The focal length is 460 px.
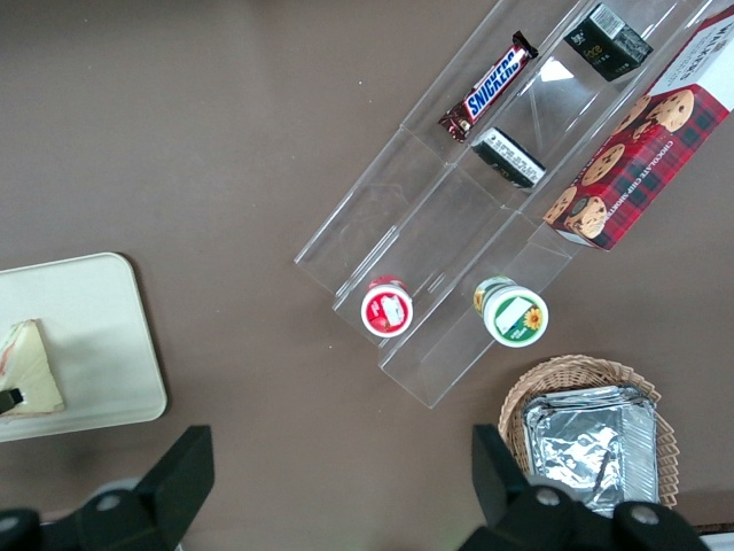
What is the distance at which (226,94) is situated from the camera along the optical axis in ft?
1.96

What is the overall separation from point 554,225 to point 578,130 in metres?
0.18

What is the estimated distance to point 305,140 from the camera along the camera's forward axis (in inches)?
23.70

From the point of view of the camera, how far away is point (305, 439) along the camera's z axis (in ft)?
2.23

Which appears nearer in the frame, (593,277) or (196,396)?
(593,277)

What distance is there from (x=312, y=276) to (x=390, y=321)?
0.23 m

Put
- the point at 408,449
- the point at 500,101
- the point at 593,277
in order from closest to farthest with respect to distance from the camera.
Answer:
the point at 500,101 < the point at 593,277 < the point at 408,449

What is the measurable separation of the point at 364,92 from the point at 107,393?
1.874 ft

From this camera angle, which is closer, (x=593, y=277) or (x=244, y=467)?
(x=593, y=277)

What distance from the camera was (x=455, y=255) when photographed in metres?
0.62

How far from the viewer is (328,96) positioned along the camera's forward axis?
1.940 feet

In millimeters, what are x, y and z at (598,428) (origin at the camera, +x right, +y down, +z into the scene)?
(294, 206, 601)

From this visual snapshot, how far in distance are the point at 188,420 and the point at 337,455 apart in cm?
22.8

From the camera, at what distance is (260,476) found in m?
0.69

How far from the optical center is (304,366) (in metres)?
0.66

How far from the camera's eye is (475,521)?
0.69 metres

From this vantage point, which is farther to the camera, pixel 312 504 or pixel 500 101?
pixel 312 504

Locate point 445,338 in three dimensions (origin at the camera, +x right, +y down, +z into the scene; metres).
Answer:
(0.097, 0.089, 0.617)

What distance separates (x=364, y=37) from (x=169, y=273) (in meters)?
0.41

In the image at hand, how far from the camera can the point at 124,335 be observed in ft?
2.17

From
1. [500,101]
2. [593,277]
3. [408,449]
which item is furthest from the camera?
[408,449]

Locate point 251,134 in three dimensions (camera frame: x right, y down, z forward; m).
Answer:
(-0.162, -0.182, 0.603)

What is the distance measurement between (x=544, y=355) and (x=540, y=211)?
203 mm
